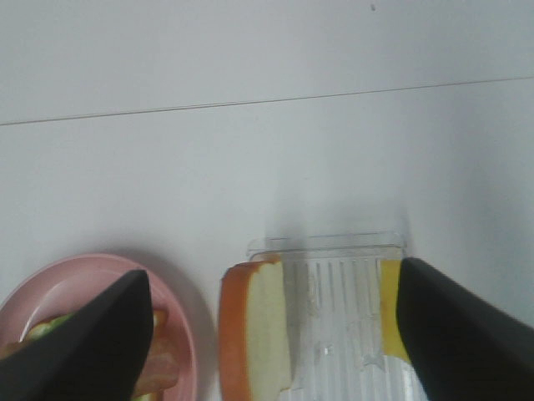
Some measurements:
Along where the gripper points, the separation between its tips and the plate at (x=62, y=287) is 25 cm.
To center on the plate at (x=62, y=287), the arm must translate left.
